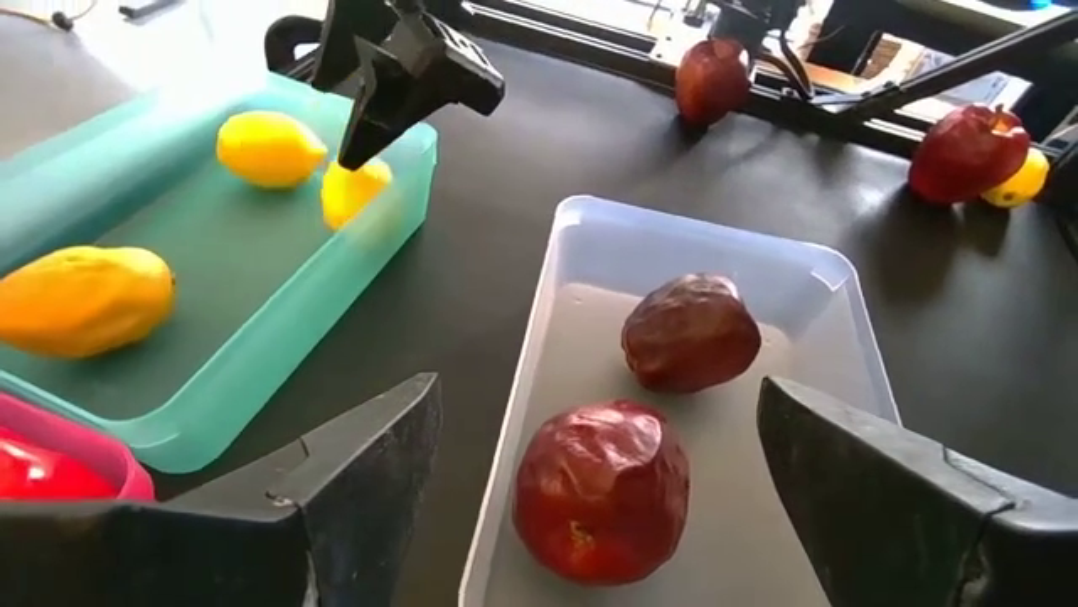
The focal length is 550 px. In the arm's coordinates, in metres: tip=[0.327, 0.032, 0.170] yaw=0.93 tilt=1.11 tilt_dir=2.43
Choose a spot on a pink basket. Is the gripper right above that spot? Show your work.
Pink basket: pixel (54, 432)
Where the gripper would land: below the image
Gap right in the image ≈ -0.179 m
Gap up in the image ≈ 0.045 m
Image right, in the arm's axes = (cos(yaw), sin(yaw)) = (cos(0.93), sin(0.93)) = (0.598, 0.802)
Image up, in the arm's axes = (-sin(yaw), cos(yaw)) = (-0.802, 0.598)
Move = gap right · image right + gap up · image up = -0.179 · (0.598, 0.802) + 0.045 · (-0.802, 0.598) = (-0.143, -0.117) m
New position = tip + move = (0.327, 0.032) + (-0.143, -0.117) = (0.184, -0.085) m
Distance to move = √((-0.143)² + (-0.117)²) = 0.185 m
Lined up (within 0.02 m)? 0.185 ≥ 0.02, so no
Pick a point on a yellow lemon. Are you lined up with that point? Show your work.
Yellow lemon: pixel (349, 188)
Where the gripper would land: below the image
Gap right in the image ≈ -0.113 m
Gap up in the image ≈ 0.218 m
Image right, in the arm's axes = (cos(yaw), sin(yaw)) = (cos(0.93), sin(0.93)) = (0.598, 0.802)
Image up, in the arm's axes = (-sin(yaw), cos(yaw)) = (-0.802, 0.598)
Move = gap right · image right + gap up · image up = -0.113 · (0.598, 0.802) + 0.218 · (-0.802, 0.598) = (-0.242, 0.040) m
New position = tip + move = (0.327, 0.032) + (-0.242, 0.040) = (0.085, 0.072) m
Distance to move = √((-0.242)² + 0.040²) = 0.245 m
Lined up (within 0.02 m)? 0.245 ≥ 0.02, so no
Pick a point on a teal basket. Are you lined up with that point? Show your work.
Teal basket: pixel (125, 184)
Where the gripper would land: below the image
Gap right in the image ≈ -0.267 m
Gap up in the image ≈ 0.243 m
Image right, in the arm's axes = (cos(yaw), sin(yaw)) = (cos(0.93), sin(0.93)) = (0.598, 0.802)
Image up, in the arm's axes = (-sin(yaw), cos(yaw)) = (-0.802, 0.598)
Move = gap right · image right + gap up · image up = -0.267 · (0.598, 0.802) + 0.243 · (-0.802, 0.598) = (-0.355, -0.069) m
New position = tip + move = (0.327, 0.032) + (-0.355, -0.069) = (-0.028, -0.037) m
Distance to move = √((-0.355)² + (-0.069)²) = 0.362 m
Lined up (within 0.02 m)? 0.362 ≥ 0.02, so no
